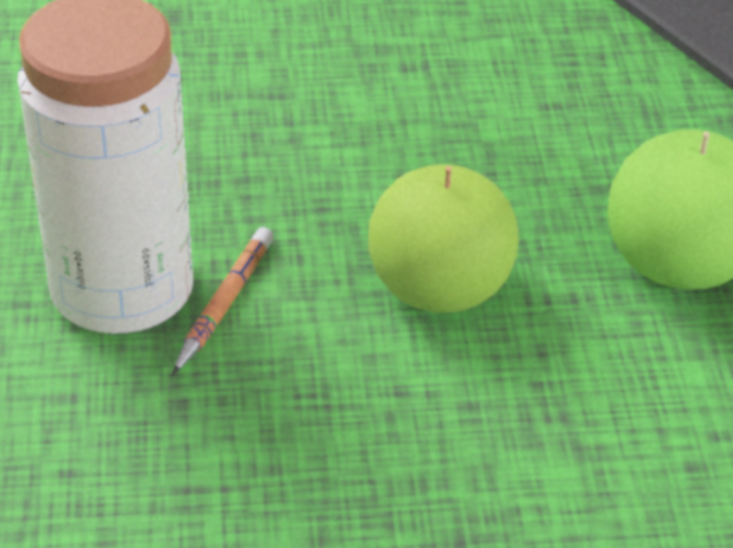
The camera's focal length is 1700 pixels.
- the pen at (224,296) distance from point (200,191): 77 mm.
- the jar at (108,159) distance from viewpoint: 641 mm.
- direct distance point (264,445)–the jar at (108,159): 129 mm.
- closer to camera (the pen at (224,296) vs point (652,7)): The pen at (224,296).
